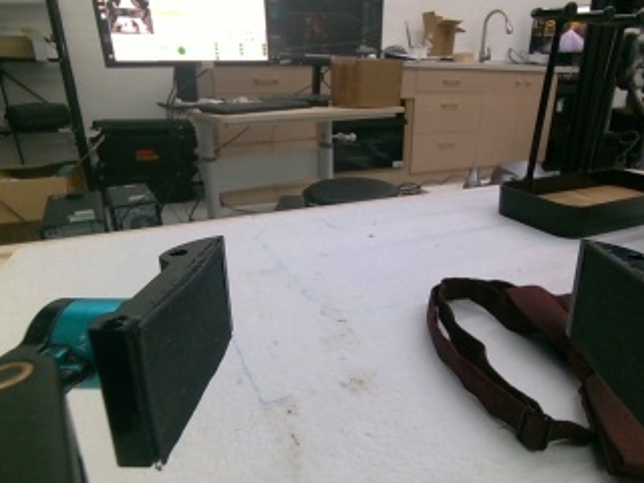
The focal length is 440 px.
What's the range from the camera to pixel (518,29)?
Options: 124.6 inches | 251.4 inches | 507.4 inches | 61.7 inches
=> 124.6 inches
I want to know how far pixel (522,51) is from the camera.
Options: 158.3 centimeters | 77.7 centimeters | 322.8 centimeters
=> 322.8 centimeters
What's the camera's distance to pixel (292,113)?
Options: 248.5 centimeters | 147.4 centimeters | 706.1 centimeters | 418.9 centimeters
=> 147.4 centimeters
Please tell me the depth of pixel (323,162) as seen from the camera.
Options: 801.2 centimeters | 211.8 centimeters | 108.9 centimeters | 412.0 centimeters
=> 211.8 centimeters
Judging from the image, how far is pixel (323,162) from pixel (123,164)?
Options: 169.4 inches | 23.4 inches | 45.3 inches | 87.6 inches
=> 45.3 inches
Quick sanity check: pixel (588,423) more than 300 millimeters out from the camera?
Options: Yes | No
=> No
